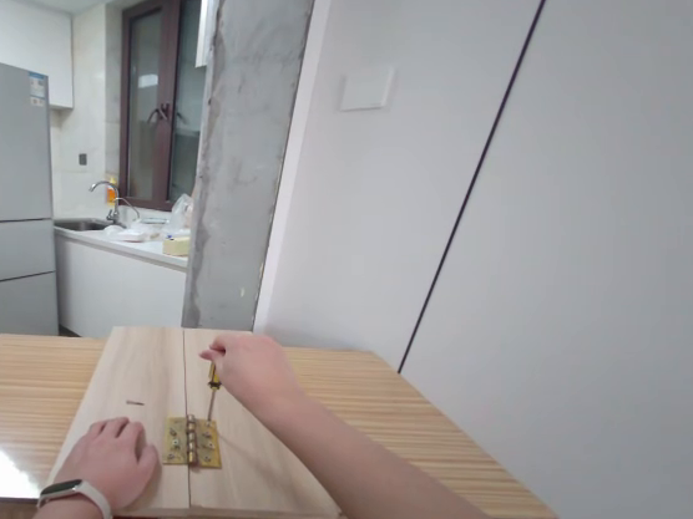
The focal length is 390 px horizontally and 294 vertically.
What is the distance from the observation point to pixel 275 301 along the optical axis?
1098 millimetres

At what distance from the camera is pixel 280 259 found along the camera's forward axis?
105.7 centimetres

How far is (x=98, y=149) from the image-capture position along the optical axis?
212.6 cm

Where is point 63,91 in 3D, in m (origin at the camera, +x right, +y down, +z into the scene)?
(-1.622, -1.396, 2.017)

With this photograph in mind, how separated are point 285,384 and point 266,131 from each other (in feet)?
2.575

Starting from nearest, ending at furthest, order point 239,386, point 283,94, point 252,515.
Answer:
point 239,386 → point 252,515 → point 283,94

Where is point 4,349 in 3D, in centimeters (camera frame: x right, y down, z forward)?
(-70.1, 25.8, 62.9)

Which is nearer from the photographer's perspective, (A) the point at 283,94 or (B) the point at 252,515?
(B) the point at 252,515

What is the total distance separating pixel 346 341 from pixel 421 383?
0.196 meters

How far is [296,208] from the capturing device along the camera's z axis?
101.1cm

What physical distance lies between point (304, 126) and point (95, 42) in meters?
1.927

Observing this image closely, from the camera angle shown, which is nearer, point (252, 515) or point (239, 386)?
point (239, 386)

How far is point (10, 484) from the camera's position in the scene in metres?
0.335

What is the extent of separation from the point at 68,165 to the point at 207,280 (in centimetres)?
197.4

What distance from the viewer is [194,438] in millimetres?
487

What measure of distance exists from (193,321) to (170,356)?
0.468 metres

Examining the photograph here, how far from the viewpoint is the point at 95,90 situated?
6.509 ft

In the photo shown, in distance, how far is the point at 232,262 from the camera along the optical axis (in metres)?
1.035

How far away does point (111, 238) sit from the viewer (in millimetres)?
1450

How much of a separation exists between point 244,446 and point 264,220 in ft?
2.210

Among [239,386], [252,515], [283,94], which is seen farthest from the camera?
[283,94]

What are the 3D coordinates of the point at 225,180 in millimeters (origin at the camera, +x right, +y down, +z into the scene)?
(-293, -274, 995)
